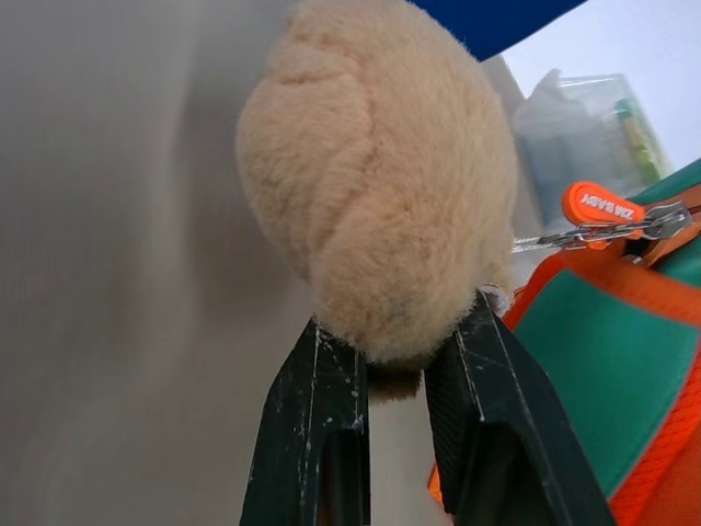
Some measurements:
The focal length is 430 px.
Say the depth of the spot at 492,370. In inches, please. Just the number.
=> 2.5
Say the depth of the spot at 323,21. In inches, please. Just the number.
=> 3.0
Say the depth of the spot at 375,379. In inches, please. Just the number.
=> 2.7
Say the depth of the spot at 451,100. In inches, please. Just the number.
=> 2.7
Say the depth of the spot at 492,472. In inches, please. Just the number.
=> 2.4
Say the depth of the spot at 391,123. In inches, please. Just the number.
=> 2.6
